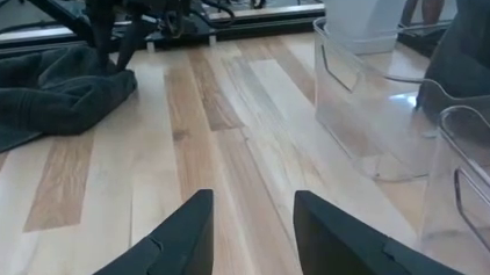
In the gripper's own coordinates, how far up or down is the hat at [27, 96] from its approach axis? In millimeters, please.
45 down
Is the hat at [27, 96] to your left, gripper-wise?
Yes
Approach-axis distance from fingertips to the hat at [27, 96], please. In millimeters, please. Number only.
296
